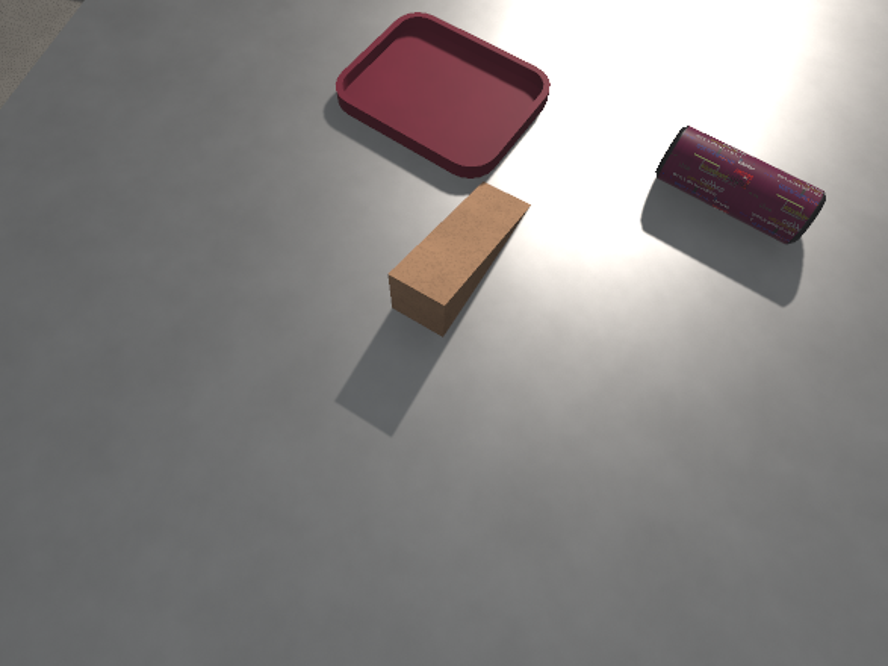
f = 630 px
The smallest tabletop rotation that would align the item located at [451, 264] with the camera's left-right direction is 59°.
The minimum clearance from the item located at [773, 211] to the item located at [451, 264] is 12 centimeters.
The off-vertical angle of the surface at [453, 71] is 90°.
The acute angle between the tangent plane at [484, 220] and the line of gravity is 69°.
